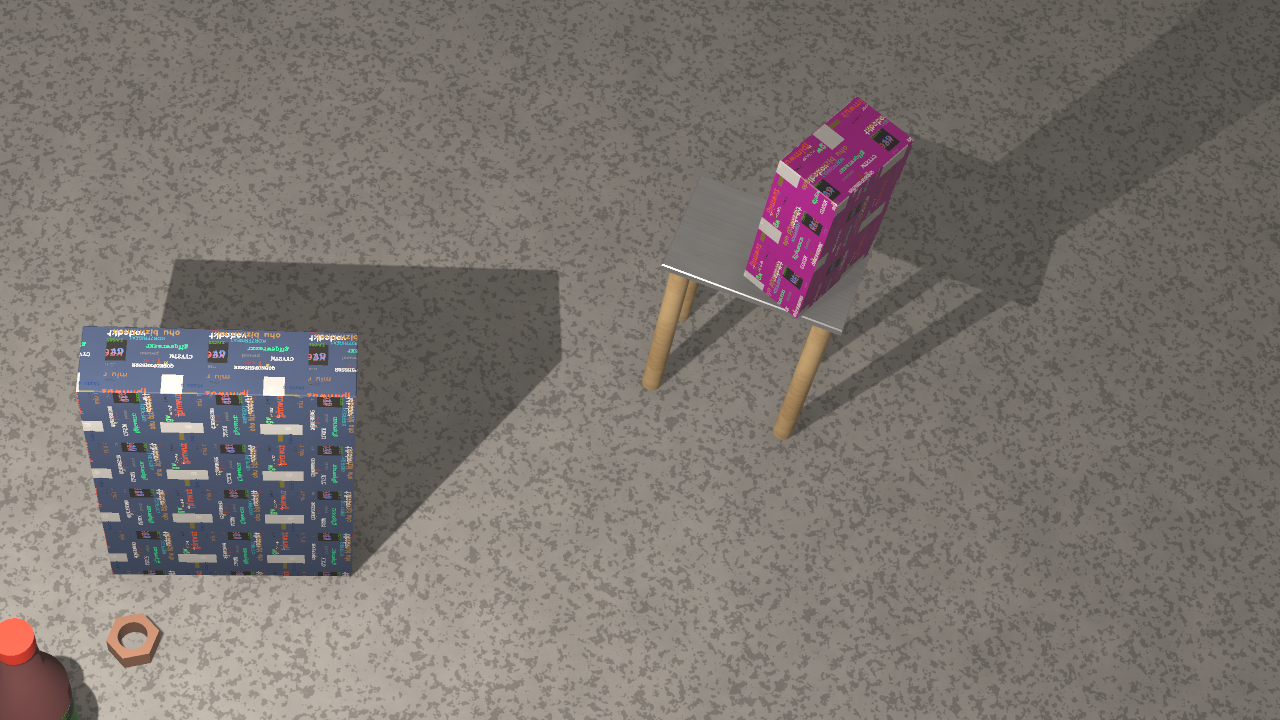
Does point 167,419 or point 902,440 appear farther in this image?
point 902,440

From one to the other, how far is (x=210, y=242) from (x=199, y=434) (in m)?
0.439

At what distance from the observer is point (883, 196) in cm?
169.2

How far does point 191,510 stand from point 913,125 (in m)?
0.911

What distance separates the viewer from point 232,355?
4.980 ft

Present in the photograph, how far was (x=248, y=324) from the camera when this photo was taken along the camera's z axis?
6.235 ft

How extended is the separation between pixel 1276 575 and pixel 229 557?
38.71 inches

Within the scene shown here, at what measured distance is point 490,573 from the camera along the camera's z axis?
1.796 m

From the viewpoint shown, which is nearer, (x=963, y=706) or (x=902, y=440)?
(x=963, y=706)

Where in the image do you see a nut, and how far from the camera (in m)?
[126, 628], 1.709 m

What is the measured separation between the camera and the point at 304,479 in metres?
1.619

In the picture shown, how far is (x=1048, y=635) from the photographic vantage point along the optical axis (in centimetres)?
183.9

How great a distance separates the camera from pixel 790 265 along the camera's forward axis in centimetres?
169.6

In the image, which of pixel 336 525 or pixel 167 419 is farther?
pixel 336 525

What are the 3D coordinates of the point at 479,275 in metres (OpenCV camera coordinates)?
(-0.159, -0.083, 1.966)

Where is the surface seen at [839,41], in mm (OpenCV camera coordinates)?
(220, -351, 2195)

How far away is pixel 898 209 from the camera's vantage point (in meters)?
2.081

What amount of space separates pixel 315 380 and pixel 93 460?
204mm
